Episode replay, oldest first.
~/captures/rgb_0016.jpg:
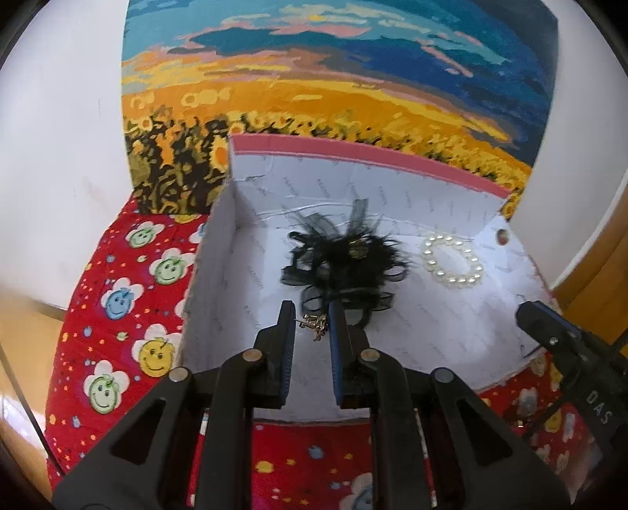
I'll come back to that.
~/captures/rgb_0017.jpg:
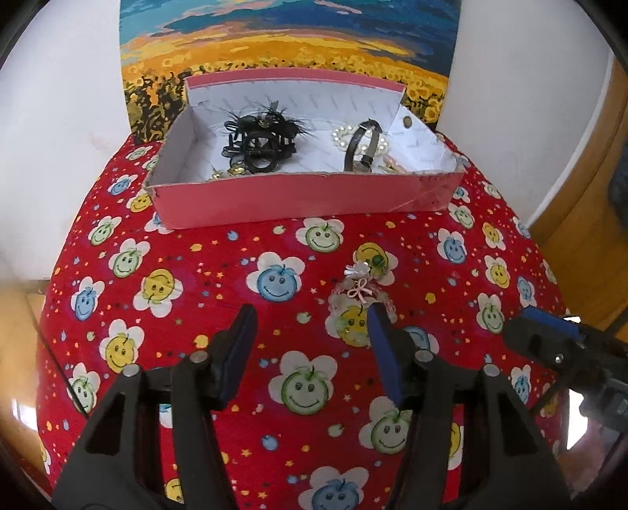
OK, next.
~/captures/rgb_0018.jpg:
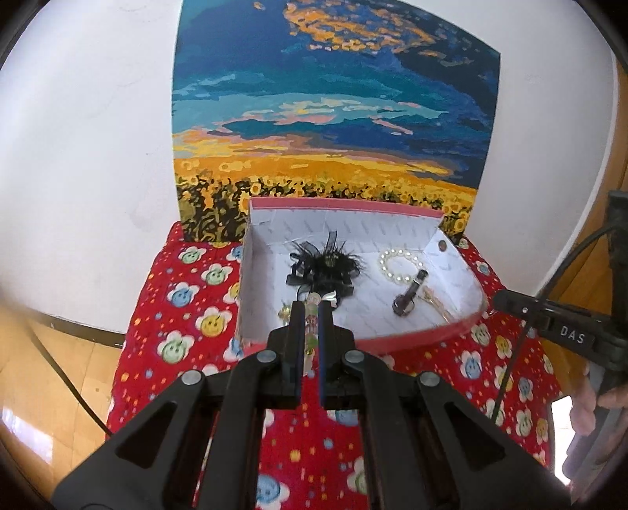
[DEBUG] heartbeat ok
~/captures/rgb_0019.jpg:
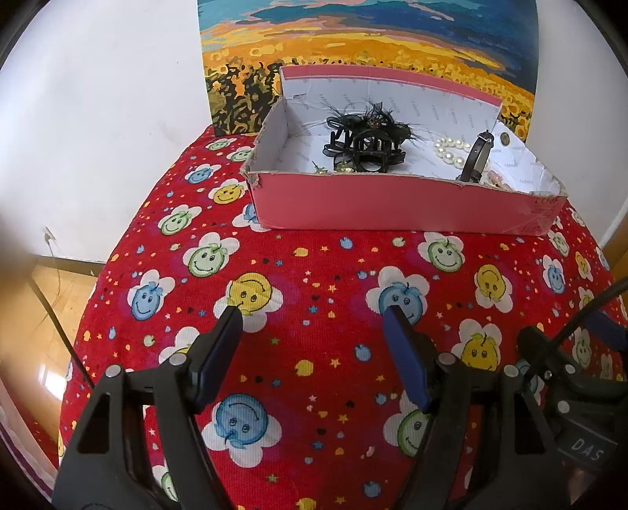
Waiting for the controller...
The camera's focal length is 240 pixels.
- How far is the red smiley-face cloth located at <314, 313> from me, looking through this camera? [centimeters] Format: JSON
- {"result_cm": 12.8}
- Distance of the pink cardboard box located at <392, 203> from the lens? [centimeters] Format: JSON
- {"result_cm": 14.3}
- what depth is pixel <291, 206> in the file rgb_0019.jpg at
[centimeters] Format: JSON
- {"result_cm": 15.0}
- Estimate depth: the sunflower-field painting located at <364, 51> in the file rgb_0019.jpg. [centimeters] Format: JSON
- {"result_cm": 21.1}
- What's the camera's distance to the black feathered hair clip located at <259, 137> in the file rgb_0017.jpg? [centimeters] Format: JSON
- {"result_cm": 21.5}
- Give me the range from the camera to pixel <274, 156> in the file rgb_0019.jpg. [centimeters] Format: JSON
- {"result_cm": 20.8}
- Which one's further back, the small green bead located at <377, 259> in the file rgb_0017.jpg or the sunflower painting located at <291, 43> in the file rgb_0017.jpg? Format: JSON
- {"result": "sunflower painting"}
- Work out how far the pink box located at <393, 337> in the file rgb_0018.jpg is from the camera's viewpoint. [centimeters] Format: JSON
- {"result_cm": 19.7}
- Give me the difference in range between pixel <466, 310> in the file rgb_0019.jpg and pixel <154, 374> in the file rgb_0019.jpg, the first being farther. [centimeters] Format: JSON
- {"result_cm": 6.0}
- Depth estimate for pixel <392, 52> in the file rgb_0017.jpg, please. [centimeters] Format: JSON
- {"result_cm": 24.0}
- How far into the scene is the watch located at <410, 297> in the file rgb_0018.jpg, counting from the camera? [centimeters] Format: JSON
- {"result_cm": 23.3}
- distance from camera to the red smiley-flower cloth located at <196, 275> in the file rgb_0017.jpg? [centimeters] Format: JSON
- {"result_cm": 15.6}
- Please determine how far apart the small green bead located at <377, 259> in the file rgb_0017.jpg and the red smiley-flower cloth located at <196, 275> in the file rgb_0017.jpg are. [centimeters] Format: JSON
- {"result_cm": 13.2}
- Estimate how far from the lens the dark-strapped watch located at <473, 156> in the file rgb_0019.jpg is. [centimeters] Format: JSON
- {"result_cm": 14.5}
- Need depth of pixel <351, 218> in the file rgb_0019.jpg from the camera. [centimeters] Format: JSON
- {"result_cm": 15.5}
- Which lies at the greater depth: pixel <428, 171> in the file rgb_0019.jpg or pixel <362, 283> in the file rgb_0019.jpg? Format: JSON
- {"result": "pixel <428, 171> in the file rgb_0019.jpg"}
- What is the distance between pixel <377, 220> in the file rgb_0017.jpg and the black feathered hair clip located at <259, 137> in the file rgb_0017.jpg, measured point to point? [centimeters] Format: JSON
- {"result_cm": 13.8}
